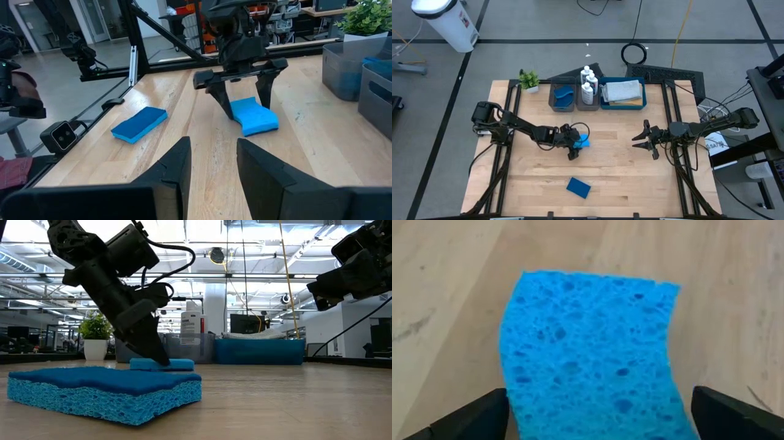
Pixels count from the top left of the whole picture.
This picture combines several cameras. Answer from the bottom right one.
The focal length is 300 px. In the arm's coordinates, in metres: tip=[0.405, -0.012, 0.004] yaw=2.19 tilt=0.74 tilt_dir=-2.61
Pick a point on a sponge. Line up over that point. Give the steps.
Sponge: at (591, 361)
Going straight down, the gripper lands at: (597, 396)
Error right in the picture ≈ -0.002 m
Error up in the picture ≈ 0.010 m
Picture right, in the arm's axes = (cos(yaw), sin(yaw)) = (cos(2.19), sin(2.19)) = (-0.580, 0.814)
Picture up, in the arm's axes = (-sin(yaw), cos(yaw)) = (-0.814, -0.580)
Move = error right × picture right + error up × picture up = -0.002 × (-0.580, 0.814) + 0.010 × (-0.814, -0.580) = (-0.007, -0.007) m
Goal = tip + move = (0.405, -0.012) + (-0.007, -0.007) = (0.398, -0.019) m
Length of the move = √((-0.007)² + (-0.007)²) = 0.010 m
Already lined up (within 0.02 m)? 0.010 < 0.02, so yes
